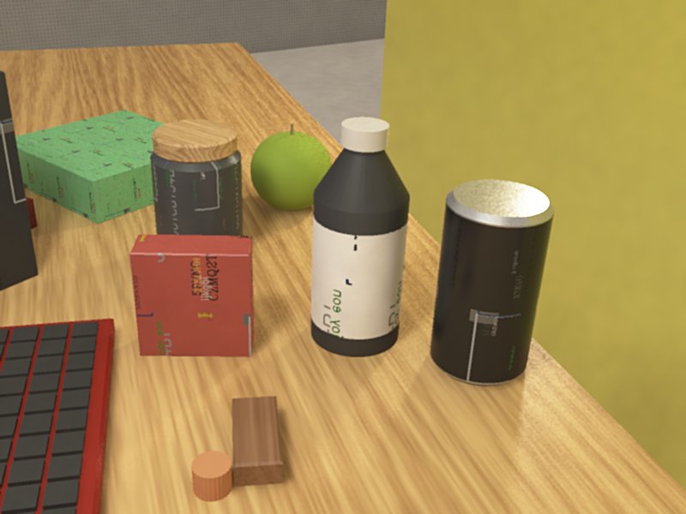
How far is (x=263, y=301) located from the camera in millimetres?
589

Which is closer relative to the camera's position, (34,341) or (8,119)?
(34,341)

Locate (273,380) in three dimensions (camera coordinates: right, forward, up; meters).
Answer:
(-0.045, 0.502, -0.081)

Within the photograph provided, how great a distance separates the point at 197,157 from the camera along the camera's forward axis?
0.58 metres

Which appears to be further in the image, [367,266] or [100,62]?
[100,62]

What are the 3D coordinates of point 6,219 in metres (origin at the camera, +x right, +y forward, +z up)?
(-0.250, 0.574, 0.028)

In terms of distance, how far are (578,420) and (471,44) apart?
0.81 metres

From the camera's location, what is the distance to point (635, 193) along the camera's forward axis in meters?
0.86

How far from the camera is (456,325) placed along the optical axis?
1.602ft

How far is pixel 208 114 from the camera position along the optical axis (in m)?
1.00

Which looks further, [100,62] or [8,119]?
[100,62]

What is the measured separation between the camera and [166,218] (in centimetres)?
60.2

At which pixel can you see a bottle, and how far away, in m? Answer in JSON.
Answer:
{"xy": [358, 245], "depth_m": 0.489}

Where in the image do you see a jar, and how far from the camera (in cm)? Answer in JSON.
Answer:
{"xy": [196, 179], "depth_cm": 58.1}

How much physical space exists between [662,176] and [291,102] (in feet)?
1.62

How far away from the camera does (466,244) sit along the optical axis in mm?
462

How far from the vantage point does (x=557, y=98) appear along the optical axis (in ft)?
3.21

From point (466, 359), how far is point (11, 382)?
0.918ft

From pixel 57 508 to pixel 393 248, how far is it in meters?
0.25
